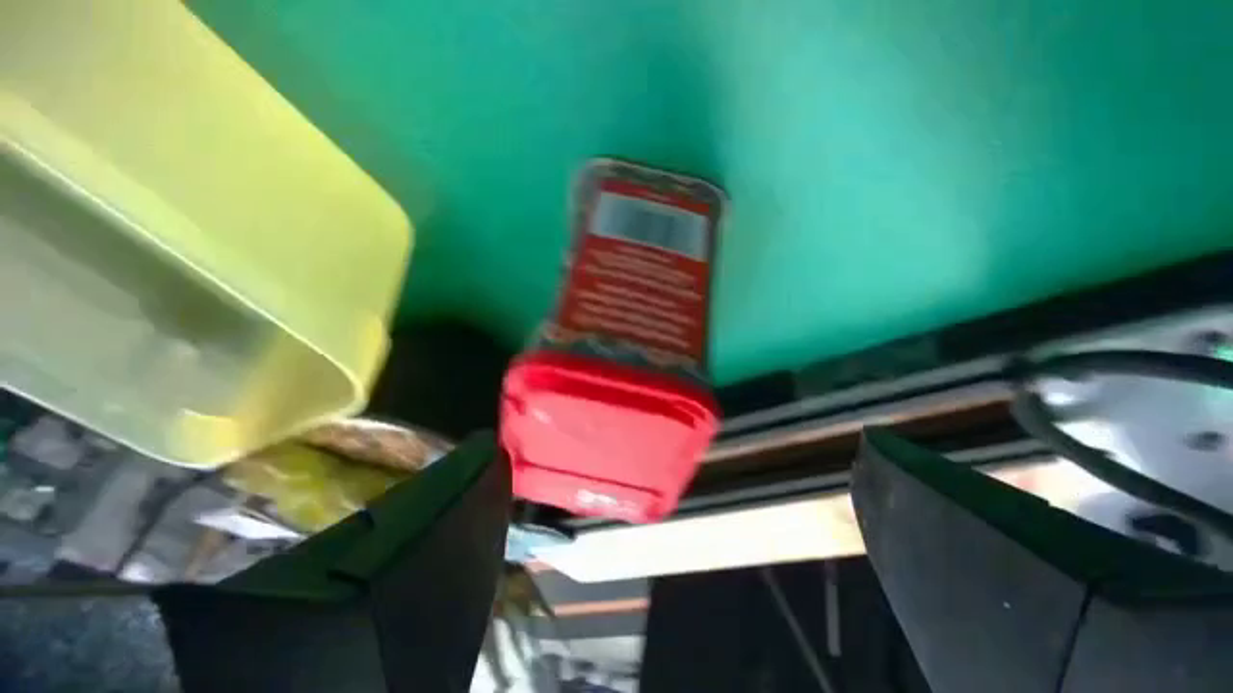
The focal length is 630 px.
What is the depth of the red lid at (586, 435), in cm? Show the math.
Physical size: about 4.7 cm
Endpoints: (500, 415), (697, 461)
Apparent size = sqrt((697 - 500)^2 + (461 - 415)^2) = 202 px
Depth = focal length * physical size / apparent size = 630 * 4.7 / 202 = 14.7 cm
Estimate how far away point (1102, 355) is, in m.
0.18
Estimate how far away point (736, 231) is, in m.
0.20
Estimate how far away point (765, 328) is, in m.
0.23
